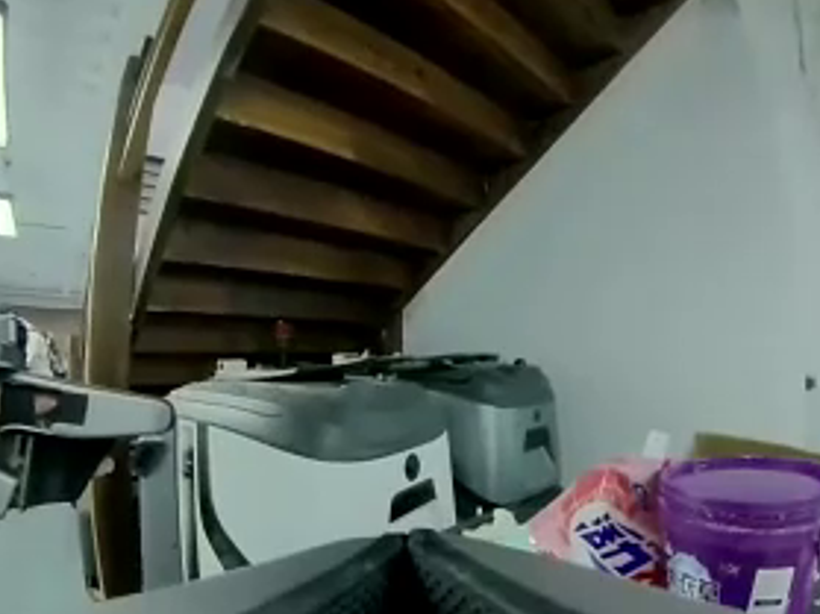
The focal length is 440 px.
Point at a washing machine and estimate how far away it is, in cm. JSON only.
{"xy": [321, 459], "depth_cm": 70.0}
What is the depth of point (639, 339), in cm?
144.6
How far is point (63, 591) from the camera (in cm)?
152.0
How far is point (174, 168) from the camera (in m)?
1.116
